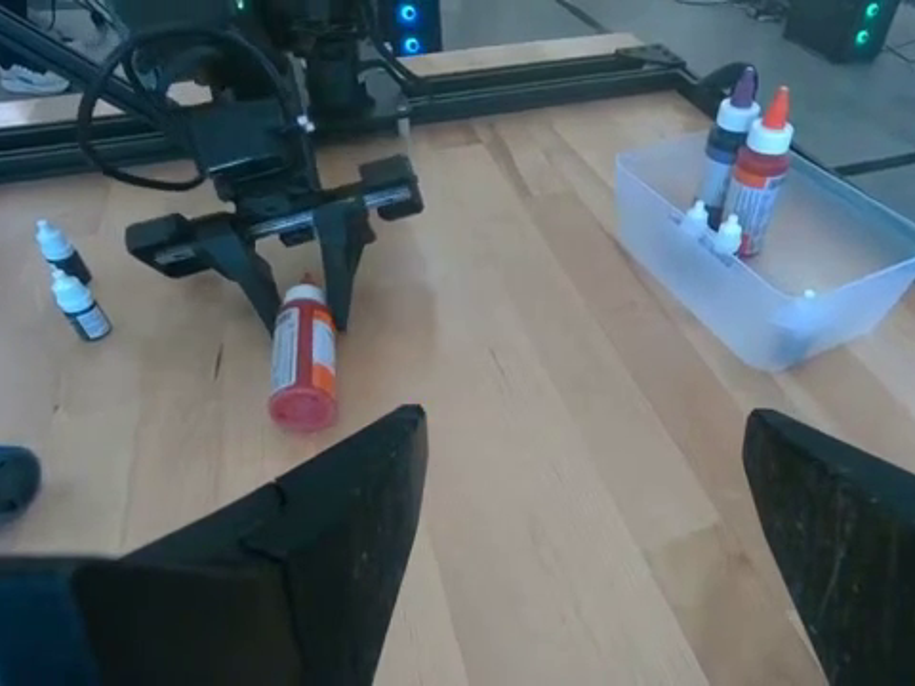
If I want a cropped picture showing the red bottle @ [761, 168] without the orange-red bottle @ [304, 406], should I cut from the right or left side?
Left.

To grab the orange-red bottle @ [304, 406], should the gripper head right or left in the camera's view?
Left.

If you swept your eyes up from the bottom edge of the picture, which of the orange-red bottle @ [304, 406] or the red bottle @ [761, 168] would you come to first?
The orange-red bottle.

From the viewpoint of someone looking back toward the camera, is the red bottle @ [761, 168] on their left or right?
Left.

